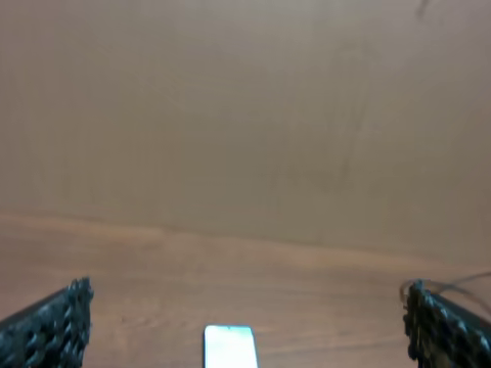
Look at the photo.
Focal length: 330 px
Operator: Which vertical way does the arm shift, in its camera's picture, to aim straight at the phone at pixel 228,348?
Robot: down
Operator: Along the tool's pointing axis, how far past the tip is the phone at pixel 228,348?
Robot: 25.4 cm
Operator: Is the phone at pixel 228,348 located at the right of the gripper, in this picture? (yes/no)
Robot: no
